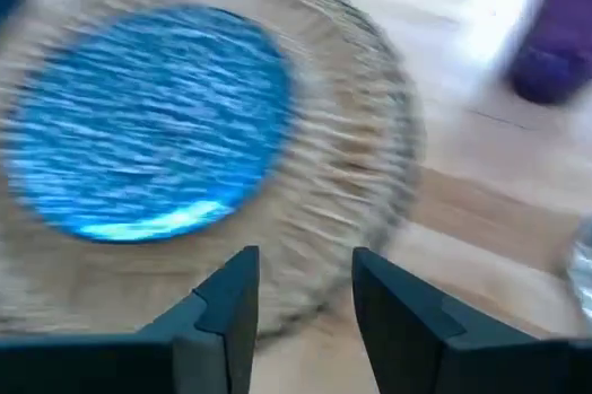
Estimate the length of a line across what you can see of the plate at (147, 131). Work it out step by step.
Physical size ~ 21.3 cm
Opposite edges: (3, 157), (290, 96)
Size in the image = sqrt((290 - 3)**2 + (157 - 96)**2) = 293 px
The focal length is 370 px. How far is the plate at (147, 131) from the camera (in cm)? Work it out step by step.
Depth = focal length * physical size / size in the image = 370 * 21.3 / 293 = 26.9 cm
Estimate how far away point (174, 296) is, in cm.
23.8
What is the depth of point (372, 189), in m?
0.26
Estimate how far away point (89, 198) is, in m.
0.25
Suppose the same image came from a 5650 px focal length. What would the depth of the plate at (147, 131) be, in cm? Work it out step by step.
Depth = focal length * physical size / size in the image = 5650 * 21.3 / 293 = 410.7 cm
